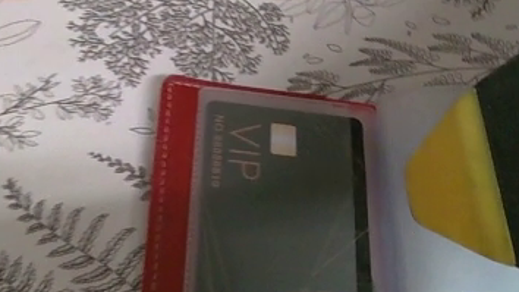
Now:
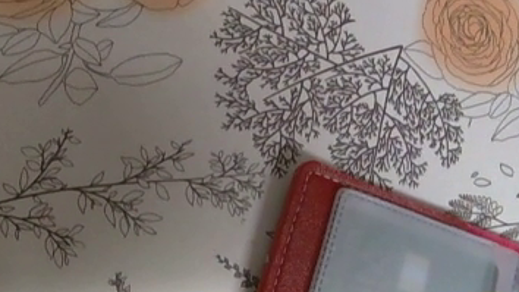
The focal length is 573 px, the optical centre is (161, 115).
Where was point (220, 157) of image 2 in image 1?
[81, 81]
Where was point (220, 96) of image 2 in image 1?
[73, 39]
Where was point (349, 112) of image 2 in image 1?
[184, 31]
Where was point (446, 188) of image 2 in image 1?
[283, 70]
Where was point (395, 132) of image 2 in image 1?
[226, 38]
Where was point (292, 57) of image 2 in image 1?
[128, 3]
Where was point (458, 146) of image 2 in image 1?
[285, 38]
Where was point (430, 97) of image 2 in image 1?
[251, 8]
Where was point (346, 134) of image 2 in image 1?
[184, 46]
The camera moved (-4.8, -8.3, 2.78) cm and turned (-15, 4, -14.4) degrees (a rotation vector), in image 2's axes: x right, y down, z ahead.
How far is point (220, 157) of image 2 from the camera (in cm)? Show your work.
Same point in image 1: (81, 81)
Lens distortion: small
Without the rotation = (81, 81) rotated by (15, -4, 14.4) degrees = (66, -101)
Parallax in y = -101 - 157 = -258 px
Pixels from centre = -101 - 115 = -216 px
Depth = (focal length · move down - pixels from centre · move ahead) / parallax = (573 · (-8.3) - (-216) · 2.78) / (-258) = (-4755.9 - (-600.48)) / (-258) = -4155.42 / (-258) = 16.1 cm
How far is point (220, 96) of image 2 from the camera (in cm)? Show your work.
Same point in image 1: (73, 39)
Lens distortion: small
Without the rotation = (73, 39) rotated by (15, -4, 14.4) degrees = (67, -151)
Parallax in y = -151 - 96 = -247 px
Pixels from centre = -151 - 115 = -266 px
Depth = (focal length · move down - pixels from centre · move ahead) / parallax = (573 · (-8.3) - (-266) · 2.78) / (-247) = (-4755.9 - (-739.48)) / (-247) = -4016.42 / (-247) = 16.3 cm
